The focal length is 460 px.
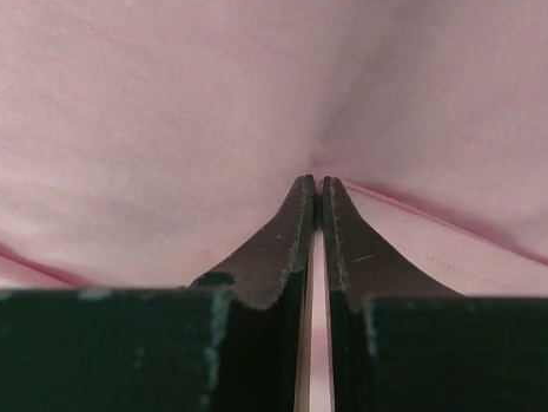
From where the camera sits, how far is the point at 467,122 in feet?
0.46

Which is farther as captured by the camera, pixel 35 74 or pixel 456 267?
pixel 456 267

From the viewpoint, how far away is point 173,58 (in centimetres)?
13.9

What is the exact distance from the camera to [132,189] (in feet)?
0.53

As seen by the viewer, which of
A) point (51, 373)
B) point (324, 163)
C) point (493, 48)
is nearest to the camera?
point (51, 373)

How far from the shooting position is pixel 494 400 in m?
0.04

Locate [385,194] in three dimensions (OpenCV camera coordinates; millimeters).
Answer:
(39, -4, 159)

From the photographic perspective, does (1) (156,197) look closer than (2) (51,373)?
No

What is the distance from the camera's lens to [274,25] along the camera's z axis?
0.13 metres

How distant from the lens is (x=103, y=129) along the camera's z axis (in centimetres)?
15.2

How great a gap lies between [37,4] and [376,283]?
0.416 ft

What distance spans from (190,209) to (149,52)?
54 mm

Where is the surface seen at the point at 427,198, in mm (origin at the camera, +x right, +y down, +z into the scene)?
(53, -2, 156)

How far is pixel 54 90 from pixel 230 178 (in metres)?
0.06

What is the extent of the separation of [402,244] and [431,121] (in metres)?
0.05

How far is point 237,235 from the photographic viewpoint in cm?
16.9

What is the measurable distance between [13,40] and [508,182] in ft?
0.53

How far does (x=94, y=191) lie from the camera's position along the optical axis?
0.539 ft

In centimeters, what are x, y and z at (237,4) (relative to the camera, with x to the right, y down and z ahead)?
(-1.0, -5.8, 13.0)

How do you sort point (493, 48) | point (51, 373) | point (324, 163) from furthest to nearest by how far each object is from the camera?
1. point (324, 163)
2. point (493, 48)
3. point (51, 373)

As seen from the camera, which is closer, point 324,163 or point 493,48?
point 493,48

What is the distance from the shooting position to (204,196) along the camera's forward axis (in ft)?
0.53
